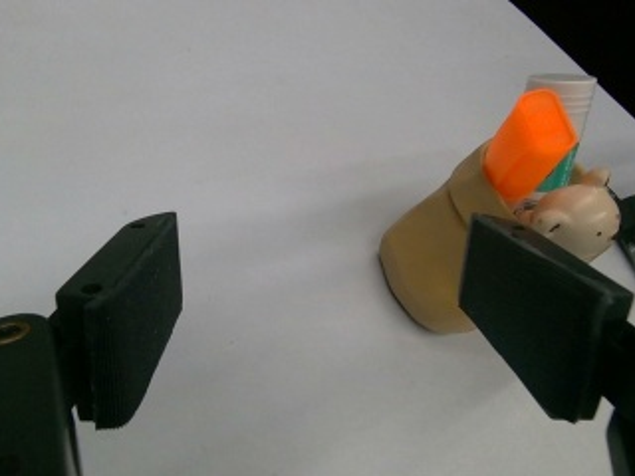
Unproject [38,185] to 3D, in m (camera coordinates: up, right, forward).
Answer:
(0.024, -0.127, 0.188)

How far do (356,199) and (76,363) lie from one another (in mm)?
206

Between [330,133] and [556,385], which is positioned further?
[330,133]

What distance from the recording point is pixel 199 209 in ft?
0.703

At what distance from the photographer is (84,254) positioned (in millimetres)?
179

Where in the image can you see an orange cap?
[532,141]

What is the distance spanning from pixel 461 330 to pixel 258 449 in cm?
11.2

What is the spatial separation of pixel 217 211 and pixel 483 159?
0.126m

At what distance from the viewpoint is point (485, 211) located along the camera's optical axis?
0.587 feet

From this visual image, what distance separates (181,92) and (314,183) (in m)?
0.098

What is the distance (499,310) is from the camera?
0.098 metres

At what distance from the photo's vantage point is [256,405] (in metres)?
0.172

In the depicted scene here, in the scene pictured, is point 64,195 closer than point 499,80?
Yes

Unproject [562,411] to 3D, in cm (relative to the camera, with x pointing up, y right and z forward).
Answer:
(-3.2, 4.5, 8.1)

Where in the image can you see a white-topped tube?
[562,94]

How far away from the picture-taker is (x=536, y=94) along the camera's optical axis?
0.149m

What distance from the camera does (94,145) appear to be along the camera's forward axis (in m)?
0.211

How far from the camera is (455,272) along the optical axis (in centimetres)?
19.4

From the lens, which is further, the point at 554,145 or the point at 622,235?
the point at 622,235
